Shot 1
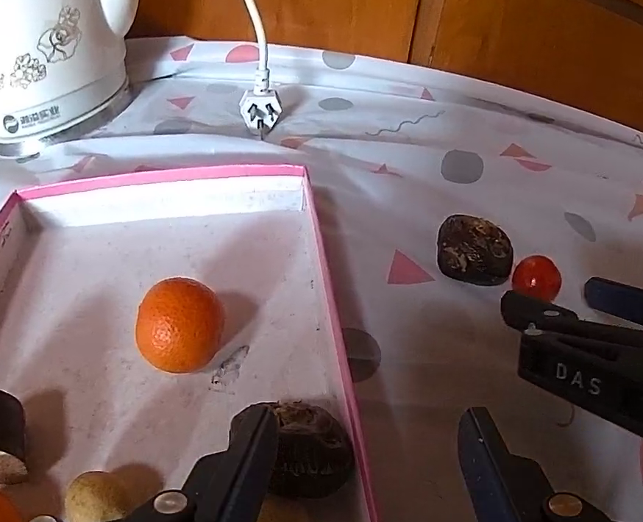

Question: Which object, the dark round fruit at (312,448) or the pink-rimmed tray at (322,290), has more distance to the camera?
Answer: The pink-rimmed tray.

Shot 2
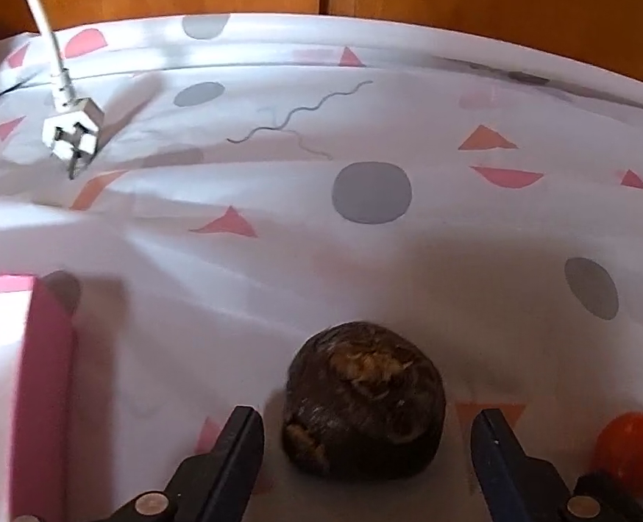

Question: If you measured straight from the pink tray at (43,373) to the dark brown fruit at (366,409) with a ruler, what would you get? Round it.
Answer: 4 in.

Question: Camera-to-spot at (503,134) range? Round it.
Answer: 9 in.

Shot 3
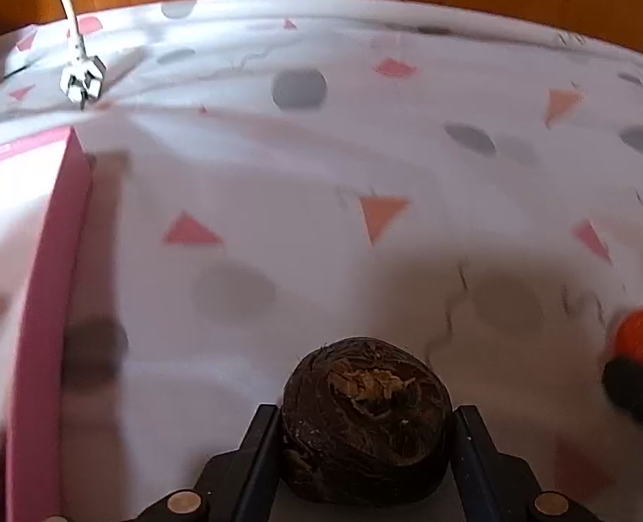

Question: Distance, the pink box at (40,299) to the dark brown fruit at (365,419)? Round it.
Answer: 4 in.

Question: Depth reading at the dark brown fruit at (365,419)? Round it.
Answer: 4 in.

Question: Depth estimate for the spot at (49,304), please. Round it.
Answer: 5 in.

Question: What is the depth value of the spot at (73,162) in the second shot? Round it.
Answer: 8 in.

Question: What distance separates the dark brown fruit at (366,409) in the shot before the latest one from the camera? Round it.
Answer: 4 in.

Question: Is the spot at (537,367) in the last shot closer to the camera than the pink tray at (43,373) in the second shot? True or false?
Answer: False.

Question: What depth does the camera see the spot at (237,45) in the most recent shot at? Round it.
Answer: 12 in.

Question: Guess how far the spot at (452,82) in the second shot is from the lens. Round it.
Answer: 10 in.

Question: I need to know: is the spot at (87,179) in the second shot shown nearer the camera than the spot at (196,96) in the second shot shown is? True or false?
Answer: True.

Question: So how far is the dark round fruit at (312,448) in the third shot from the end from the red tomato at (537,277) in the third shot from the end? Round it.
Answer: 6 in.

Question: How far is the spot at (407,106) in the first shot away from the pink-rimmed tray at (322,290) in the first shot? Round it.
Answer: 10 in.

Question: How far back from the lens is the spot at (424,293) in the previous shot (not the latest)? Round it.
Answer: 6 in.

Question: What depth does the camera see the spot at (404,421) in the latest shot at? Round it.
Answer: 4 in.

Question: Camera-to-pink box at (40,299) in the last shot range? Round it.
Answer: 5 in.

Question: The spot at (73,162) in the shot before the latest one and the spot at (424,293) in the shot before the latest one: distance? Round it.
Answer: 7 in.

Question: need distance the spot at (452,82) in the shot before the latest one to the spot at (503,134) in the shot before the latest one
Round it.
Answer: 2 in.

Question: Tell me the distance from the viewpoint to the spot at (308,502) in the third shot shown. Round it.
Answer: 4 in.

